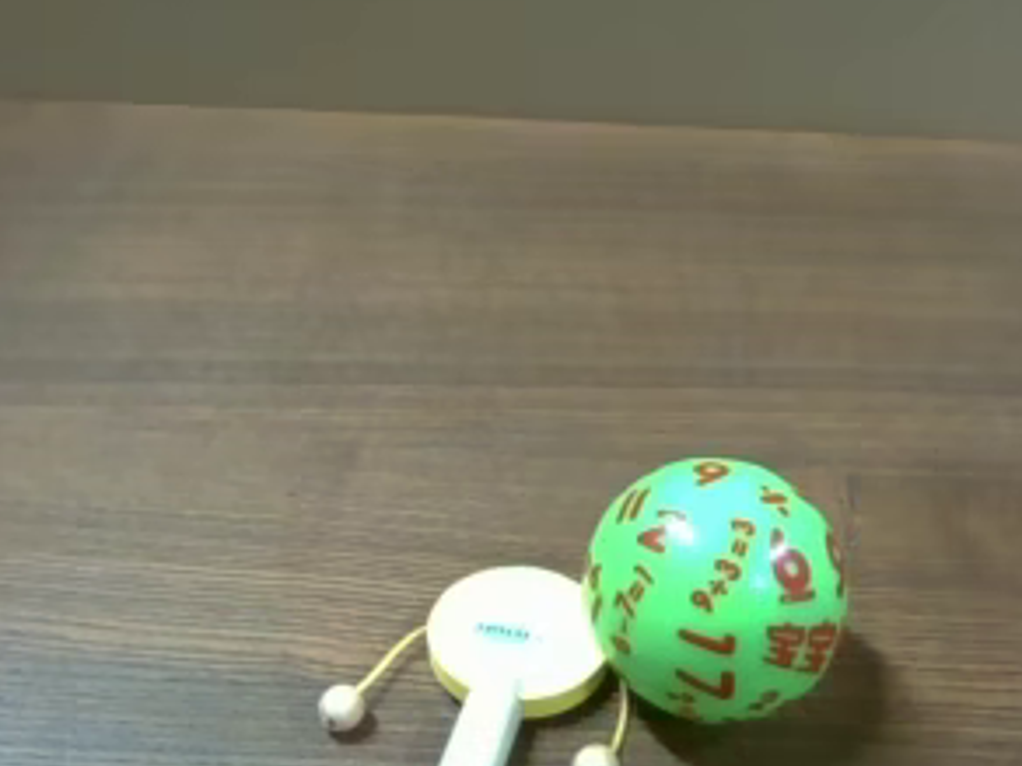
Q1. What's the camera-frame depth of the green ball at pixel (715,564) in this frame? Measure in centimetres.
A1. It's 26.2 cm away.

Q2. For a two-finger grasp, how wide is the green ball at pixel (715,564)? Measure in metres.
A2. The green ball at pixel (715,564): about 0.062 m.

